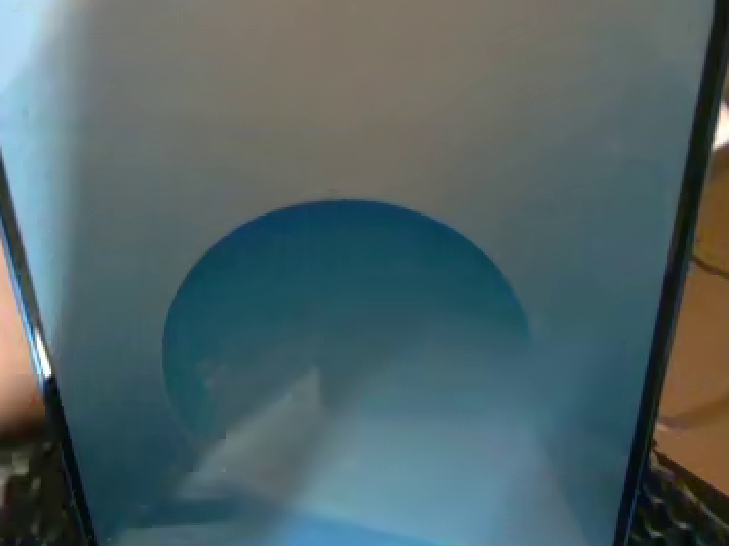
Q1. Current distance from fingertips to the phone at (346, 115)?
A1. 0.054 metres

